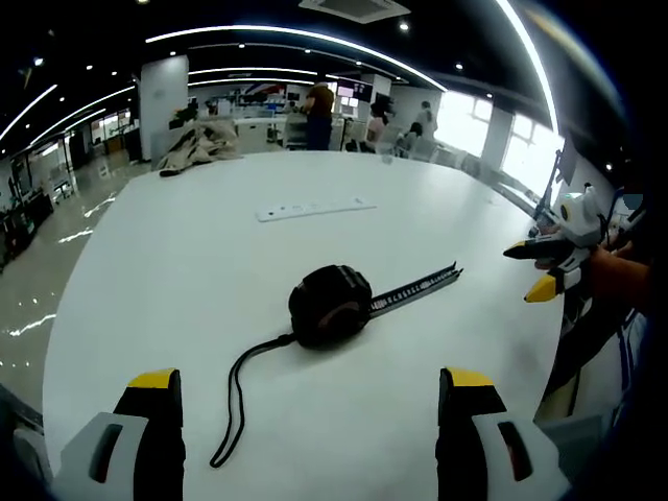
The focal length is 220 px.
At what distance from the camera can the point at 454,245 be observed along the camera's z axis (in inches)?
18.12

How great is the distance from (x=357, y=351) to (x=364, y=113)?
408.3 centimetres

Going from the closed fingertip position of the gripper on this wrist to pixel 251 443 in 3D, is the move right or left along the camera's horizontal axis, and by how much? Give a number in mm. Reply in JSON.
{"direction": "left", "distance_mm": 68}

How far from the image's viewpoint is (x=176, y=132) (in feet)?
2.526

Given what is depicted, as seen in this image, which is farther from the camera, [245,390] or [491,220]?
[491,220]

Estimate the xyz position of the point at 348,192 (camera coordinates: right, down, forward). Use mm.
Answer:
(76, -200, 595)

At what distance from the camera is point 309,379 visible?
0.684 feet

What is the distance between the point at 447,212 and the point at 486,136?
4917 mm

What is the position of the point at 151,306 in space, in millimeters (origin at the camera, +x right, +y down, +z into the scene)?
(-234, 58, 239)

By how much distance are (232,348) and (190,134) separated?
105.6 cm

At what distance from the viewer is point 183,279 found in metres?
0.286

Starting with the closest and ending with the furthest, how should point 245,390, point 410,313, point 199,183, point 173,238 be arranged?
point 245,390
point 410,313
point 173,238
point 199,183

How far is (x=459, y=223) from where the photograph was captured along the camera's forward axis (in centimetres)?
57.4

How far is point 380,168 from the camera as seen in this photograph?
90.3cm

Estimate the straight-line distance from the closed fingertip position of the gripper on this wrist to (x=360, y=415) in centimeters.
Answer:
11.9

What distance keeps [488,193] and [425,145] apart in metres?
2.870

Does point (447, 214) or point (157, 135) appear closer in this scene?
point (447, 214)

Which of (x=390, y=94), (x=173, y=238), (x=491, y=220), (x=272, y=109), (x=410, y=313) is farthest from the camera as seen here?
(x=390, y=94)

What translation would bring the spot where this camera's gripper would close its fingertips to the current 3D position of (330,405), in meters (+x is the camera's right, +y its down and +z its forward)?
(0.006, 0.081, 0.073)

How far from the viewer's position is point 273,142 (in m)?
2.813

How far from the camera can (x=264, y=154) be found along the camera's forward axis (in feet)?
2.823

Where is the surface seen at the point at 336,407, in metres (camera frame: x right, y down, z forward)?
(0.016, 0.142, 0.188)

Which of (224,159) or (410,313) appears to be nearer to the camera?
(410,313)

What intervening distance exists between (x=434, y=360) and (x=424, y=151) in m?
4.165

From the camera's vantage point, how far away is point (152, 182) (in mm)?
580

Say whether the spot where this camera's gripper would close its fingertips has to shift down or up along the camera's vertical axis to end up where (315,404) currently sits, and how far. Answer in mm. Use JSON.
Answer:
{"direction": "down", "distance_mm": 79}

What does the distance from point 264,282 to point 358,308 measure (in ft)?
0.478
